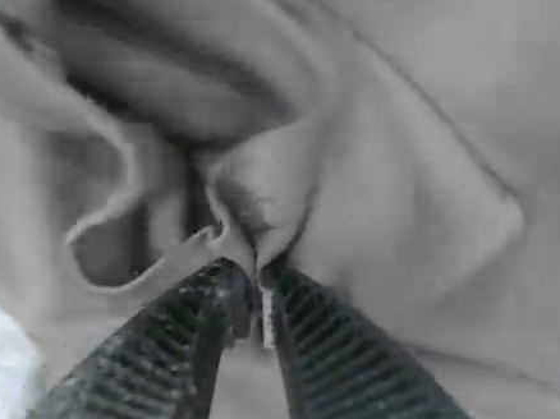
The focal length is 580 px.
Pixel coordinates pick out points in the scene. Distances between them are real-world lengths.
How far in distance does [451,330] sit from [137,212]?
0.08 metres

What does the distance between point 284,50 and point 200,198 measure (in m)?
0.04

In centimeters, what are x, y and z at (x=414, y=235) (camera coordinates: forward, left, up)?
(13.5, -3.1, -0.6)

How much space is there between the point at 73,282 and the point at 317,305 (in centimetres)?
5.8

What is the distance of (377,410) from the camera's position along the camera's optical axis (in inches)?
3.46

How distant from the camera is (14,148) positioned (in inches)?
4.88

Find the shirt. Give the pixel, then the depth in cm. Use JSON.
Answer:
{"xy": [394, 90], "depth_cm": 12.6}

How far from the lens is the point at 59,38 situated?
0.12m

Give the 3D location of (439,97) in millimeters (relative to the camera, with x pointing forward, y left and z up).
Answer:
(128, -35, 25)

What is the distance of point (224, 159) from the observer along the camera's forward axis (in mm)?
129

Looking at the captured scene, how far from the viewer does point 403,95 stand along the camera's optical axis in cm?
12.6

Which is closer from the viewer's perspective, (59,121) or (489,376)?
(59,121)

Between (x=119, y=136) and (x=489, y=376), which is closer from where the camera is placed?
(x=119, y=136)

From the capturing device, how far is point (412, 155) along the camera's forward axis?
13.0 cm

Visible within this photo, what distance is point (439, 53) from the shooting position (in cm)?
12.4

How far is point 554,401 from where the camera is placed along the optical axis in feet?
0.49

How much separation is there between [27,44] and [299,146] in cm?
5.9
